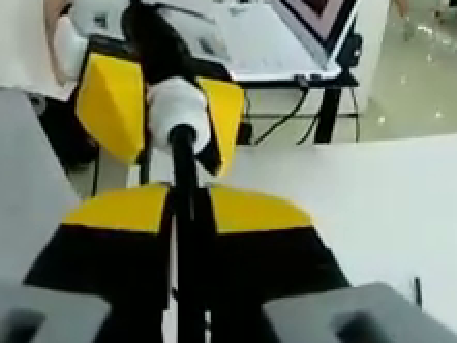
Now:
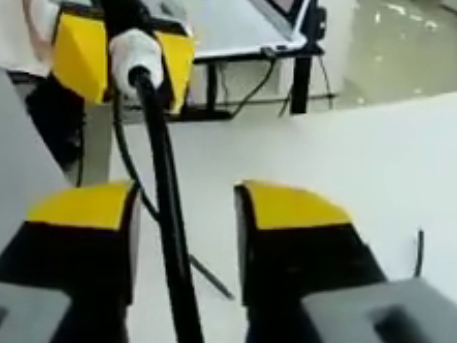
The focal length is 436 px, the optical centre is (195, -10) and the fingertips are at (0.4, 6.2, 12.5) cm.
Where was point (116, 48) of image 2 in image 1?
[155, 99]
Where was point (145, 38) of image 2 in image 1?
[189, 88]
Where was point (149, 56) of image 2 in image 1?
[195, 112]
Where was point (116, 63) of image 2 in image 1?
[155, 116]
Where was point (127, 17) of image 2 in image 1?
[165, 57]
